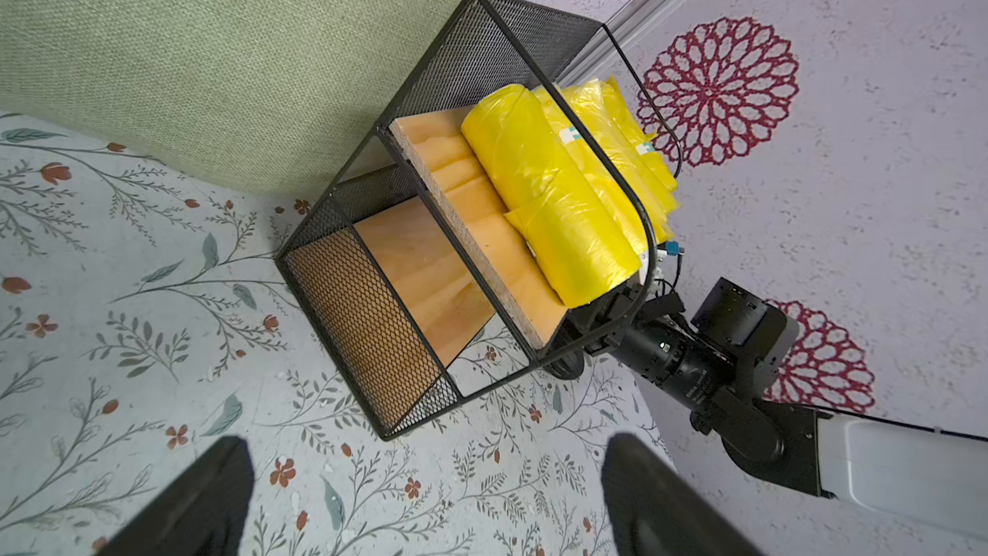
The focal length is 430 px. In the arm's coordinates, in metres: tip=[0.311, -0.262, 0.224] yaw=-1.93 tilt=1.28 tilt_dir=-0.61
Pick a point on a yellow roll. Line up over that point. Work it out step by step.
Yellow roll: at (584, 254)
Where the gripper would land: (170, 549)
Offset right in the picture ≈ 0.127 m
Offset up in the picture ≈ 0.123 m
Picture right, in the arm's axes = (cos(yaw), sin(yaw)) = (cos(-1.93), sin(-1.93)) = (-0.352, -0.936)
Picture up, in the arm's axes = (-sin(yaw), cos(yaw)) = (0.936, -0.352)
Move = offset right * picture right + offset up * picture up = 0.127 * (-0.352, -0.936) + 0.123 * (0.936, -0.352) = (0.070, -0.162) m
New position = tip + move = (0.311, -0.262) + (0.070, -0.162) = (0.381, -0.424) m
Distance to move = sqrt(0.070^2 + (-0.162)^2) = 0.176 m
Lined up to begin with (within 0.02 m)? 0.176 >= 0.02, so no
